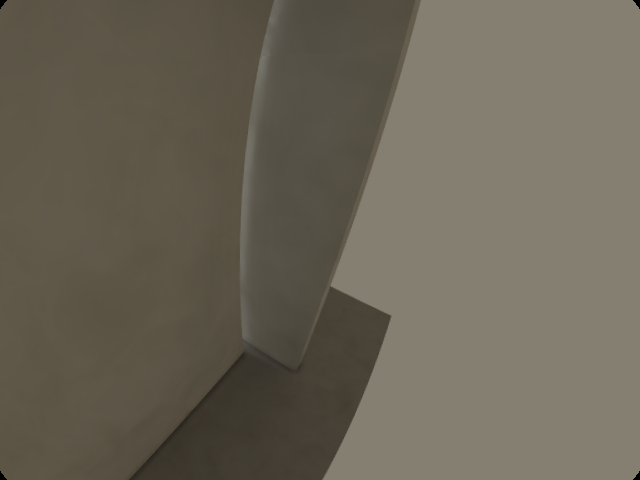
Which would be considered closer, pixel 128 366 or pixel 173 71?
pixel 173 71

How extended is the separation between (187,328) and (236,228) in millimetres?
535

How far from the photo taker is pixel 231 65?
1.851ft

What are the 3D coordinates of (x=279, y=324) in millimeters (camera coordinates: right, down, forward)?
(-266, 555, 1480)

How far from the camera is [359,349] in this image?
6.710 ft

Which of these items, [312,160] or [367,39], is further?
[312,160]

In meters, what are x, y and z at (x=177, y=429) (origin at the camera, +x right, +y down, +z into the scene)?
(-1.006, 1.338, 1.082)

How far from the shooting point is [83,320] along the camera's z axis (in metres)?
0.413

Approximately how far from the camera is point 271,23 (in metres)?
0.642

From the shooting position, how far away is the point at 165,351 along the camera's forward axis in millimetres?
830

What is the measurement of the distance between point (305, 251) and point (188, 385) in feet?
3.647

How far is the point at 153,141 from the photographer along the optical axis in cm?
47.7

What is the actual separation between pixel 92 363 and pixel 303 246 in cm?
100.1

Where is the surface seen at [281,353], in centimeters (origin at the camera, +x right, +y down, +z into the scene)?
(-29.8, 87.8, 168.1)

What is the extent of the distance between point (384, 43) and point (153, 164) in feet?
2.554

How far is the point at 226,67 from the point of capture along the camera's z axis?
553 millimetres

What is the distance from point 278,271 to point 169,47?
1090 mm

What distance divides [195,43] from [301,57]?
40.0cm

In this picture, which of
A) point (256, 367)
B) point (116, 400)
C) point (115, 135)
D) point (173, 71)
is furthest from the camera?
point (256, 367)

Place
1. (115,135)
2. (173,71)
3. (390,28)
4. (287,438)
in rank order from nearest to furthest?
(115,135) → (173,71) → (390,28) → (287,438)

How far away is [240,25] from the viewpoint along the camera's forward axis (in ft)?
1.599

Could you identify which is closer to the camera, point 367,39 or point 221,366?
point 367,39

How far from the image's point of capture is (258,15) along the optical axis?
0.510 meters
